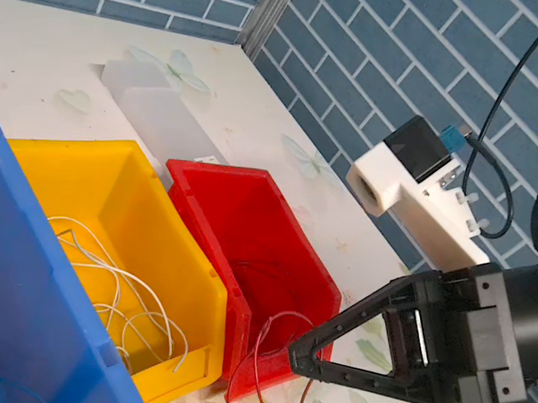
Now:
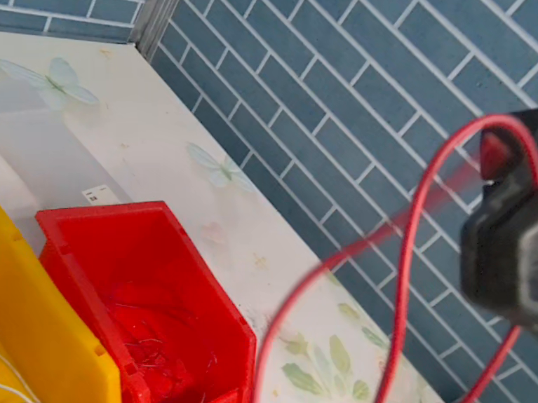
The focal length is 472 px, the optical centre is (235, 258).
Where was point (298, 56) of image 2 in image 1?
[396, 62]
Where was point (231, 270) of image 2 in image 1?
[315, 249]
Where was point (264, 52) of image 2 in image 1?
[362, 57]
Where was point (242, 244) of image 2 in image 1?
[326, 229]
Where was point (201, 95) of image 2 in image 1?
[297, 96]
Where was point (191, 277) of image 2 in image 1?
[286, 238]
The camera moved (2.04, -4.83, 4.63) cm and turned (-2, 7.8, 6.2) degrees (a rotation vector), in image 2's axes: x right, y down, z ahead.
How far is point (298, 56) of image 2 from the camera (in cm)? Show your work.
Match in image 1: (396, 62)
Lens distortion: small, but non-square pixels can throw off triangulation
Estimated depth ≈ 64.9 cm
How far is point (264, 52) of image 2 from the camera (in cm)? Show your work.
Match in image 1: (362, 57)
Lens distortion: small, but non-square pixels can throw off triangulation
Estimated depth ≈ 67.3 cm
